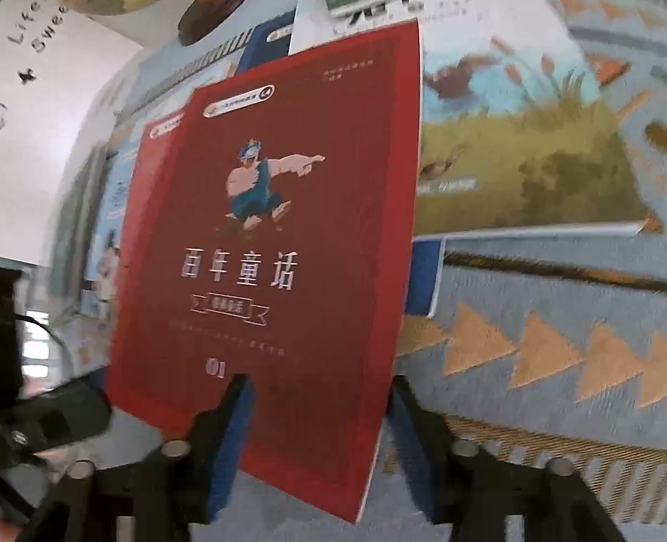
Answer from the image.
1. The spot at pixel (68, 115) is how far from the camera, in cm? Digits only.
111
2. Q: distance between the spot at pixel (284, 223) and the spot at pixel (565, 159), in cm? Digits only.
12
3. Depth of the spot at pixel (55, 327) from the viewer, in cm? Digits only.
35
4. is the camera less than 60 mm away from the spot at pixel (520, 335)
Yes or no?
No.
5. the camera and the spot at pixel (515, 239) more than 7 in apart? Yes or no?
No.
